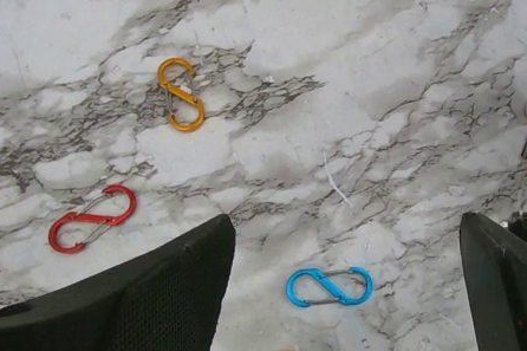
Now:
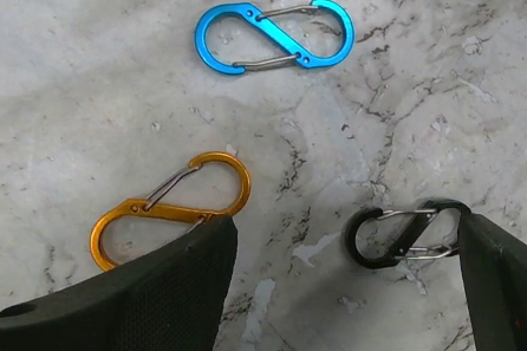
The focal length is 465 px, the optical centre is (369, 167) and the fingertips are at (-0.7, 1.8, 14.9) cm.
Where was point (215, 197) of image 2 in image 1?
out of view
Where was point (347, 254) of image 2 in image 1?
out of view
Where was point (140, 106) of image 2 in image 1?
[253, 320]
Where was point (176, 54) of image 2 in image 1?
[276, 293]
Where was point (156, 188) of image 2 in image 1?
out of view
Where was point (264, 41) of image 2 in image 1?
[322, 288]
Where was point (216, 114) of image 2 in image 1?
[292, 327]
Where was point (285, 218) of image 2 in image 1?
out of view
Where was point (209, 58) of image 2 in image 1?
[292, 296]
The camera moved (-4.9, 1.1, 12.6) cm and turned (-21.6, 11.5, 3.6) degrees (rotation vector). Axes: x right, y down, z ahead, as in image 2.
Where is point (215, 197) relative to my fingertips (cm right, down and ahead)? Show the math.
Same point in image 1: out of view, so can't triangulate
Depth by eye ~ 15.2 cm
Right of the camera = (x - centre x) * depth / focal length = (215 - 369) * 15.2 / 465 = -5.0 cm
Down from the camera = (y - centre y) * depth / focal length = (197 - 167) * 15.2 / 465 = 1.0 cm
From the fingertips = (right, down, depth) - fingertips = (-5.0, 1.0, 15.2) - (-0.7, 1.8, 14.9) = (-4.3, -0.8, 0.3) cm
Is that point where the fingertips would close? maybe
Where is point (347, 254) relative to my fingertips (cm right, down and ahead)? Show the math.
Same point in image 1: out of view, so can't triangulate
Depth by eye ~ 16.8 cm
Right of the camera = (x - centre x) * depth / focal length = (347 - 369) * 16.8 / 465 = -0.8 cm
Down from the camera = (y - centre y) * depth / focal length = (254 - 167) * 16.8 / 465 = 3.1 cm
From the fingertips = (right, down, depth) - fingertips = (-0.8, 3.1, 16.8) - (-0.7, 1.8, 14.9) = (-0.1, 1.3, 1.9) cm
Is that point where the fingertips would close? no
